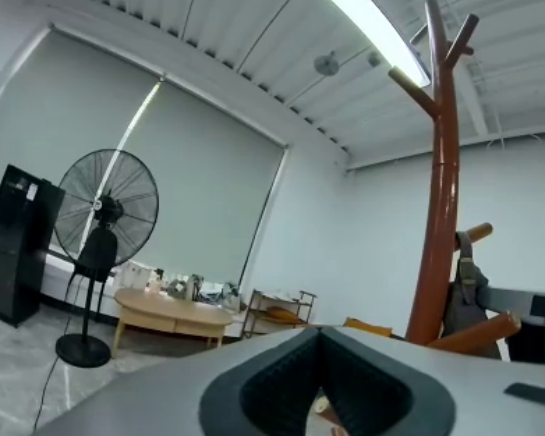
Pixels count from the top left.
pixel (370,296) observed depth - 2.1 m.
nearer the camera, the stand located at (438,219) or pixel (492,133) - The stand located at (438,219).
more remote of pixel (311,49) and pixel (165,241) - Pixel (165,241).
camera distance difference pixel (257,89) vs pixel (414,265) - 0.6 m.
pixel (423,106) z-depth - 0.2 m.
